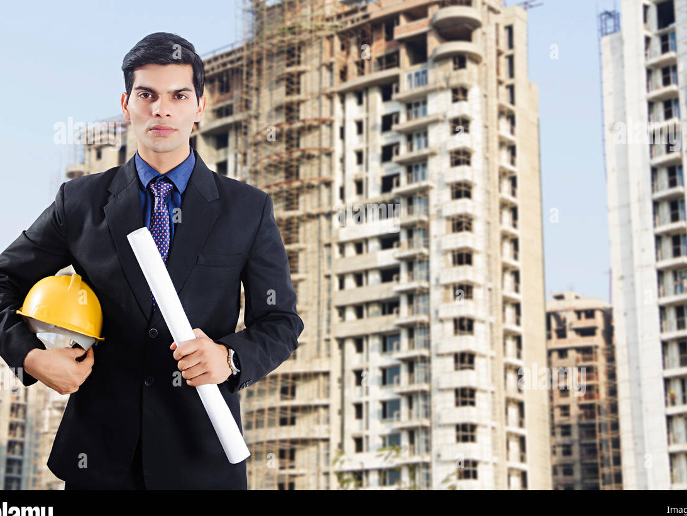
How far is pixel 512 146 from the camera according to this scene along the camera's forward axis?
49141mm

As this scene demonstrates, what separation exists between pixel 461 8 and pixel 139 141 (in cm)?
4494

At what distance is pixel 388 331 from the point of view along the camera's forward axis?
44510 mm

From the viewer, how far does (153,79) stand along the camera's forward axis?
2300mm

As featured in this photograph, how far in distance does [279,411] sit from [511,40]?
70.5ft

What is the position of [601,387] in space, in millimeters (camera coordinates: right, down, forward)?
(13124, 6563, 51678)

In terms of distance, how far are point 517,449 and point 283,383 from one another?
10885mm

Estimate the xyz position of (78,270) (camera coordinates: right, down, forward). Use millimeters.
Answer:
(-584, 27, 2270)

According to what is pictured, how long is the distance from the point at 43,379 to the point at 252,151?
157 ft

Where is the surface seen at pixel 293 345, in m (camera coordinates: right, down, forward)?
(-0.11, 0.20, 2.30)

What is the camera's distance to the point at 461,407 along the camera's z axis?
41543mm

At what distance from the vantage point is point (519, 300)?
4655cm

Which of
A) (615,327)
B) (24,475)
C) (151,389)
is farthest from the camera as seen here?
(24,475)

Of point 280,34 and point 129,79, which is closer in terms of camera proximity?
point 129,79

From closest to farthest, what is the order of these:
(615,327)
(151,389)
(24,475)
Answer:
(151,389)
(615,327)
(24,475)

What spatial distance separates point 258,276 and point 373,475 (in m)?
41.9

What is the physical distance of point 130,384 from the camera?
217cm

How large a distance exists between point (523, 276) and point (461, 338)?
687 centimetres

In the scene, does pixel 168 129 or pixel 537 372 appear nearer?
pixel 168 129

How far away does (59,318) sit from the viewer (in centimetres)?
208

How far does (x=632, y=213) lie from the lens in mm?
43742

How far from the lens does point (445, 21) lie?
151 ft

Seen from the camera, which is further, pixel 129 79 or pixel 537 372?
pixel 537 372
